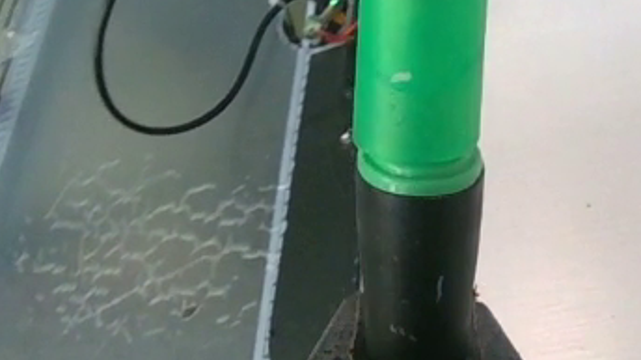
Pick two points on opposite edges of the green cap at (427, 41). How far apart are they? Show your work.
Real size: about 1.4 cm
Endpoints: (361, 39), (484, 43)
Size in pixels = sqrt((484 - 361)^2 + (43 - 39)^2) = 123 px
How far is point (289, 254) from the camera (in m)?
0.48
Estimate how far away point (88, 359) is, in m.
0.53
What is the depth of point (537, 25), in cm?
46.4
